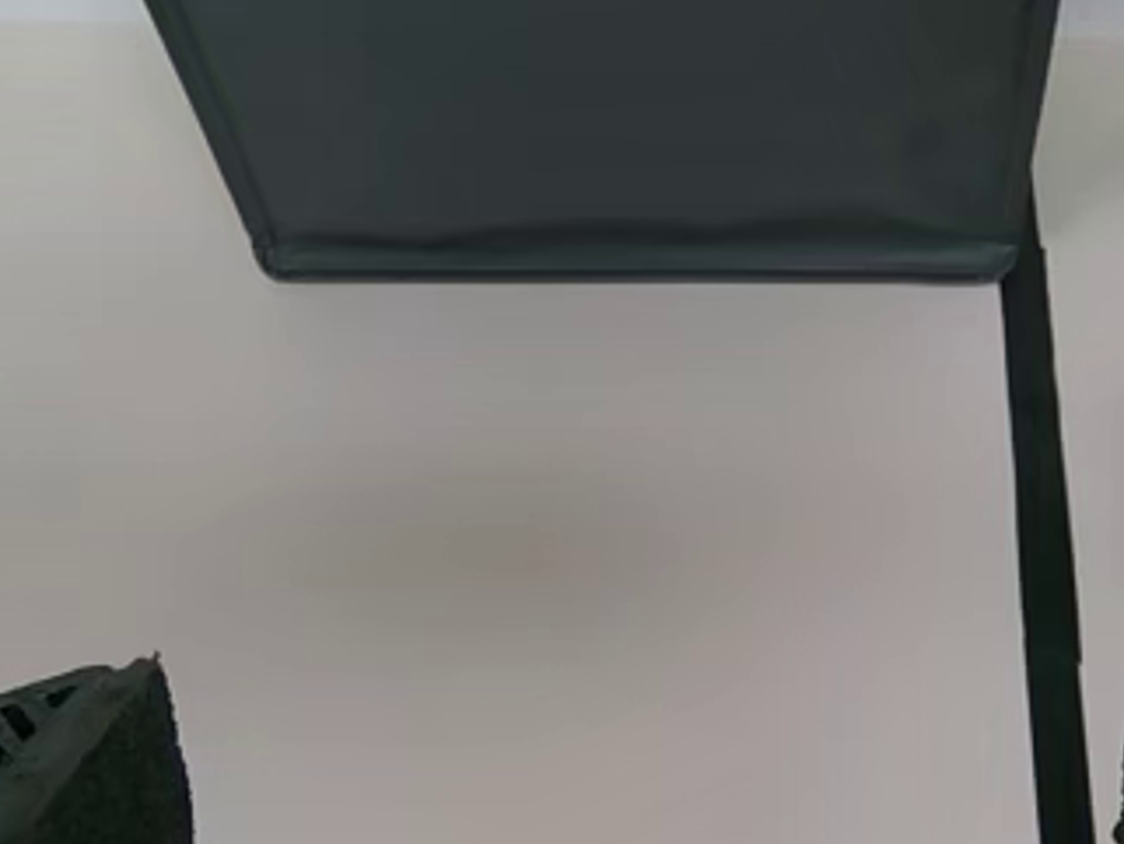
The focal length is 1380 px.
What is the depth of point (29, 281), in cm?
53.0
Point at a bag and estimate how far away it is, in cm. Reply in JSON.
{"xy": [516, 22], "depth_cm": 41.3}
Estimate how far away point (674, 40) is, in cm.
41.7
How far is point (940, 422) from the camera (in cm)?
51.0
